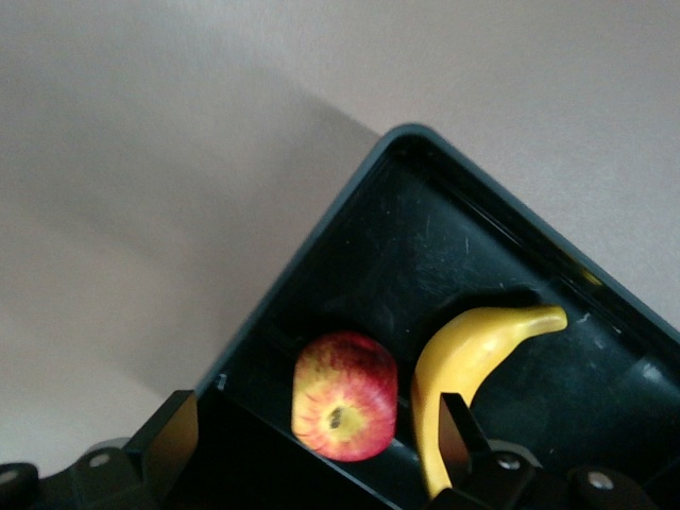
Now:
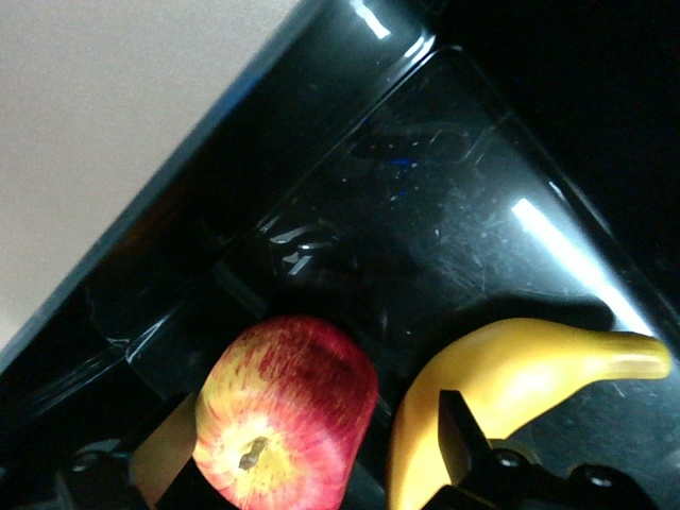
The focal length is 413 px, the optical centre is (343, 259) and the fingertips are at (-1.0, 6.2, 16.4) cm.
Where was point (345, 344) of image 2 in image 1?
[370, 342]
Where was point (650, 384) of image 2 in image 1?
[560, 333]
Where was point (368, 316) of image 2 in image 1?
[378, 323]
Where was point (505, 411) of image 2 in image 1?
[475, 367]
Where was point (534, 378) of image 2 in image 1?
[488, 344]
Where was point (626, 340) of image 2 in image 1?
[539, 310]
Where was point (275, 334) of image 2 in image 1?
[328, 344]
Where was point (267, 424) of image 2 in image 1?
[344, 395]
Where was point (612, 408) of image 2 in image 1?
[548, 353]
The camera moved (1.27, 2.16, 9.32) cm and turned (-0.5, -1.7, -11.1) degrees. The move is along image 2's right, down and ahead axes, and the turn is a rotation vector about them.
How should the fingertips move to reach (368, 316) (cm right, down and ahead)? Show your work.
Match in image 1: (378, 323)
Lens distortion: small, but the shift is too small to rely on once the turn is undone
Estimated depth ≈ 19.1 cm
Right of the camera = (x - centre x) * depth / focal length = (368 - 343) * 19.1 / 413 = 1.2 cm
Down from the camera = (y - centre y) * depth / focal length = (316 - 259) * 19.1 / 413 = 2.6 cm
Offset = (right, down, depth) - fingertips = (1.2, 2.6, 19.1) - (-1.0, 6.2, 16.4) = (2.2, -3.6, 2.7) cm
Between the fingers? no
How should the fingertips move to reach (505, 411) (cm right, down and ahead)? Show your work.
Match in image 1: (475, 367)
Lens distortion: small
Without the rotation = (475, 367) rotated by (0.5, 1.7, 11.1) degrees = (465, 389)
Parallax in x = 465 - 505 = -40 px
Pixels from centre = 465 - 343 = 122 px
Depth = (focal length * move right - pixels from centre * move ahead) / parallax = (413 * 1.27 - 122 * 9.32) / (-40) = (524.51 - 1137.04) / (-40) = -612.53 / (-40) = 15.3 cm
Right of the camera = (x - centre x) * depth / focal length = (505 - 343) * 15.3 / 413 = 6.0 cm
Down from the camera = (y - centre y) * depth / focal length = (411 - 259) * 15.3 / 413 = 5.6 cm
Offset = (right, down, depth) - fingertips = (6.0, 5.6, 15.3) - (-1.0, 6.2, 16.4) = (7.0, -0.6, -1.1) cm
Between the fingers? no
